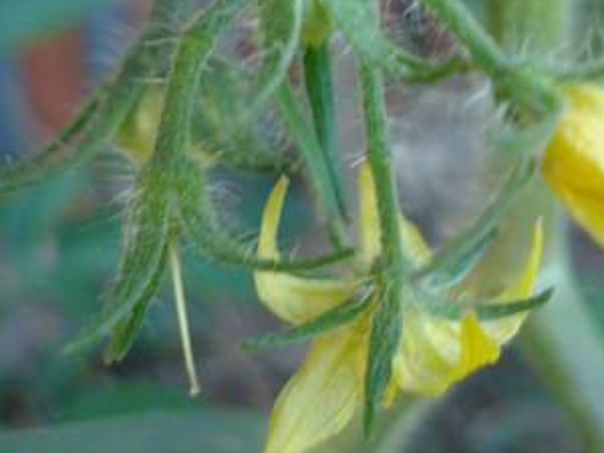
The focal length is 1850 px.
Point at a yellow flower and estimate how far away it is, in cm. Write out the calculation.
Location: (347, 343)
Edges: (270, 415), (540, 250)
Size in the image = √((540 − 270)² + (415 − 250)²) = 316 px
Physical size ≈ 2.1 cm
Distance = focal length × physical size / size in the image = 1850 × 2.1 / 316 = 12.3 cm
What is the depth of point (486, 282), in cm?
15.9
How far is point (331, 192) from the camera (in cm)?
12.1
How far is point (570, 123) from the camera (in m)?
0.127
